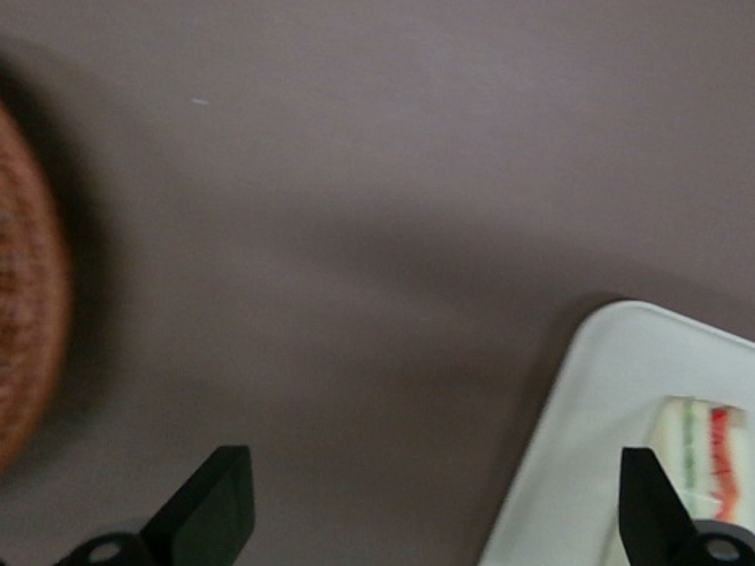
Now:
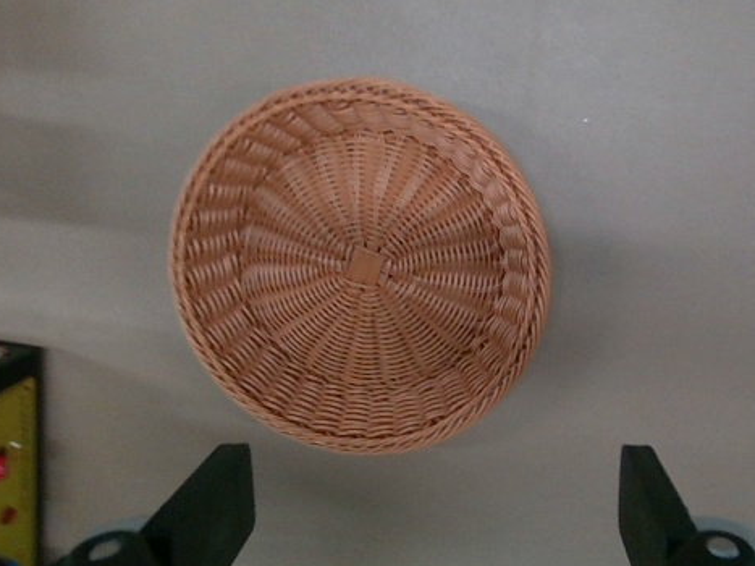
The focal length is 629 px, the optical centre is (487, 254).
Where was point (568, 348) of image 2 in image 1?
[147, 425]
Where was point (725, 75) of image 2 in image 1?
[407, 77]
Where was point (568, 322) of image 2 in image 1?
[150, 388]
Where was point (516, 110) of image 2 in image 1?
[97, 69]
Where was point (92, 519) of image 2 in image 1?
out of view
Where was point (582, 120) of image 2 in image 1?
[195, 102]
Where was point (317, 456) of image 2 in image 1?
out of view
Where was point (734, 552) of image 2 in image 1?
on the gripper
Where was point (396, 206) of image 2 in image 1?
out of view
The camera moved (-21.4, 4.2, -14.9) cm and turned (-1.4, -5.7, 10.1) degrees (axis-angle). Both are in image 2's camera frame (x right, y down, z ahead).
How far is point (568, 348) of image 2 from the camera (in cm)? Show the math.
Match in image 1: (147, 425)
Lens distortion: small
With the camera's turn undone = (147, 425) rotated by (1.4, 5.7, -10.1) degrees = (257, 450)
Shift in x = 257 - 568 = -311 px
Pixels from centre = 257 - 487 = -230 px
Depth = (focal length × move right - pixels from centre × move ahead) / shift = (629 × (-21.4) - (-230) × (-14.9)) / (-311) = (-13460.6 - 3427) / (-311) = -16887.6 / (-311) = 54.3 cm
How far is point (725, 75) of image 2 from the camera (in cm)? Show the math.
Match in image 1: (407, 77)
Lens distortion: small
With the camera's turn undone = (407, 77) rotated by (1.4, 5.7, -10.1) degrees = (438, 74)
Shift in x = 438 - 725 = -287 px
Pixels from centre = 438 - 487 = -49 px
Depth = (focal length × move right - pixels from centre × move ahead) / shift = (629 × (-21.4) - (-49) × (-14.9)) / (-287) = (-13460.6 - 730.1) / (-287) = -14190.7 / (-287) = 49.4 cm
